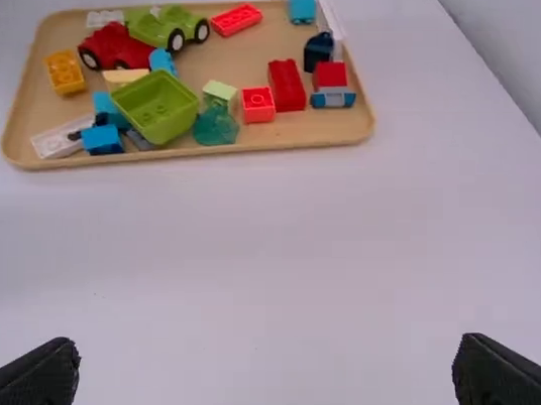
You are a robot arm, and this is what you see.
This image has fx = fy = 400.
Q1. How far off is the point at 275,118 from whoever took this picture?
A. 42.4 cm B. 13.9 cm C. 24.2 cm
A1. A. 42.4 cm

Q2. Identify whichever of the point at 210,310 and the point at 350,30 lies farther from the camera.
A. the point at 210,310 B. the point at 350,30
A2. B. the point at 350,30

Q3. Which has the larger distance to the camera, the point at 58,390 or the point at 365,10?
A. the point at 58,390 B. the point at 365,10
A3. B. the point at 365,10

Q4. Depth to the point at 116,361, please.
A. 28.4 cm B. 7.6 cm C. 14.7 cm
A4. A. 28.4 cm

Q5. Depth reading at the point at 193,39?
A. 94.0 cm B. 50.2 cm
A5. B. 50.2 cm

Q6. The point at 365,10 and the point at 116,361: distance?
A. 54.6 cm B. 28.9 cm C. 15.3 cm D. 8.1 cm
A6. A. 54.6 cm

